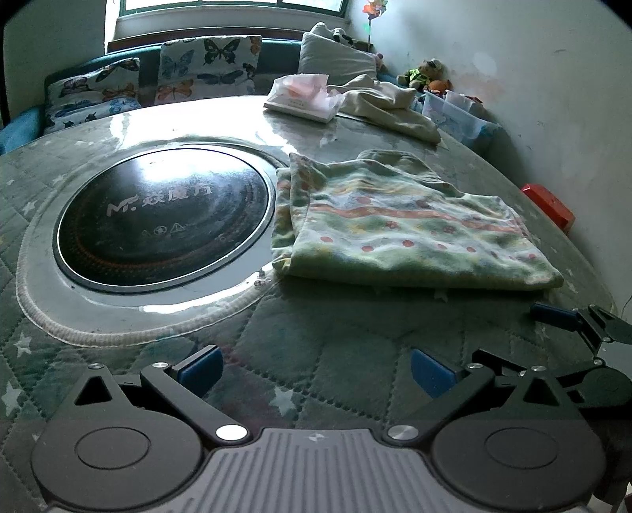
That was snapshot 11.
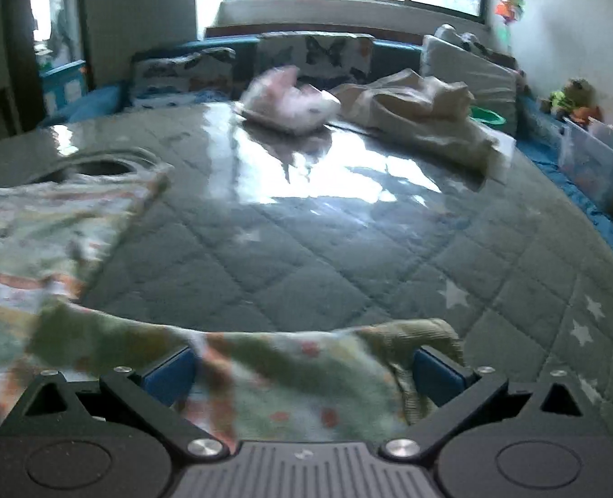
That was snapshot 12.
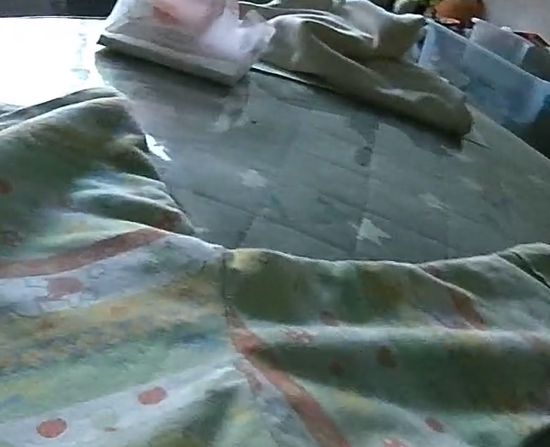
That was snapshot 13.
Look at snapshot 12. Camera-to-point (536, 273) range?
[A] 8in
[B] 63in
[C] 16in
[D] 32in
[A] 8in
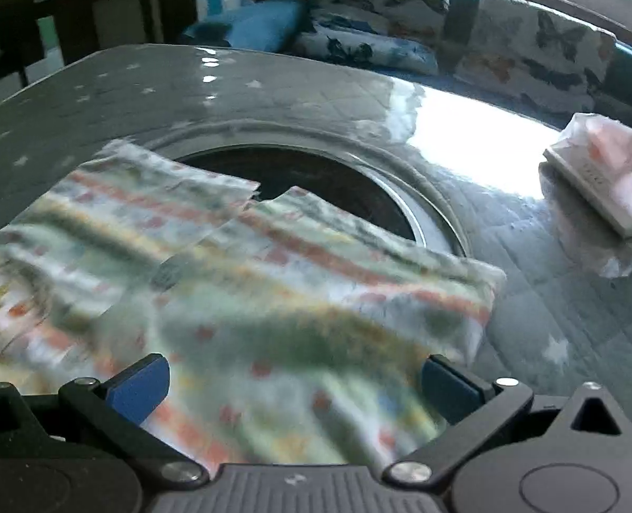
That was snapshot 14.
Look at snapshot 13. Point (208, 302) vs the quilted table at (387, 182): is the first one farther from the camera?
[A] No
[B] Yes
[A] No
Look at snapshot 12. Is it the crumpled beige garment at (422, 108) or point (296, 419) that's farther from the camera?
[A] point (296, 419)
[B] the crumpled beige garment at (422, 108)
[B] the crumpled beige garment at (422, 108)
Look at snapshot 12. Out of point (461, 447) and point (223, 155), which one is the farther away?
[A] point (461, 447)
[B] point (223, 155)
[B] point (223, 155)
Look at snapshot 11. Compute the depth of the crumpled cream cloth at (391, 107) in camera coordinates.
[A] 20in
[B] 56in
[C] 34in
[A] 20in
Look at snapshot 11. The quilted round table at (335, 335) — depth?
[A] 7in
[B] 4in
[A] 7in
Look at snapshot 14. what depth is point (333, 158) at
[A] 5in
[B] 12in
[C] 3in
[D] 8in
[B] 12in
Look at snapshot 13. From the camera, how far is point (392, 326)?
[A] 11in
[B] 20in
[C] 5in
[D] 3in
[A] 11in
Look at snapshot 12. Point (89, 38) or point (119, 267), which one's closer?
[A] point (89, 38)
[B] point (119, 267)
[B] point (119, 267)
